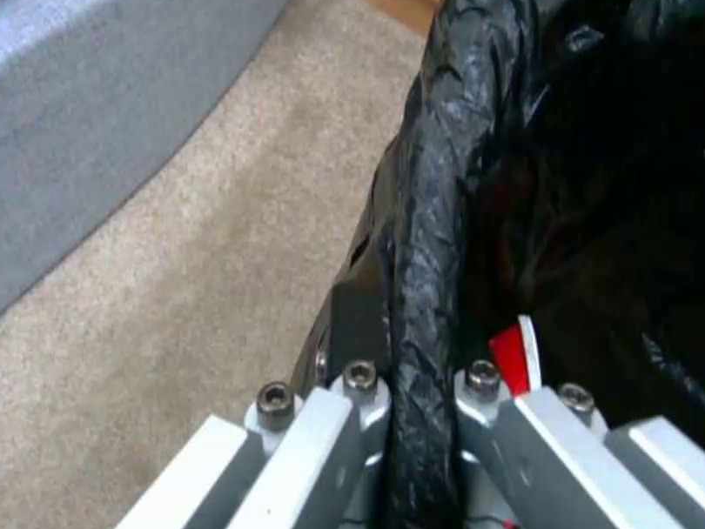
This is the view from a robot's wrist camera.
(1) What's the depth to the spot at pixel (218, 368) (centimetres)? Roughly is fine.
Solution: 41 centimetres
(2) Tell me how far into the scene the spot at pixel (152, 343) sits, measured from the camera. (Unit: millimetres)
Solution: 415 millimetres
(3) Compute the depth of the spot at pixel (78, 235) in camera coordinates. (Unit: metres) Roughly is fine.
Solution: 0.44 metres
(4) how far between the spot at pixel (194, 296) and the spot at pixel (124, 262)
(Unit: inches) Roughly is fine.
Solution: 3 inches
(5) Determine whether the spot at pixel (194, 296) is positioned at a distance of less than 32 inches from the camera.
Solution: yes
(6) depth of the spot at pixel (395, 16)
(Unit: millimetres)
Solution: 664 millimetres
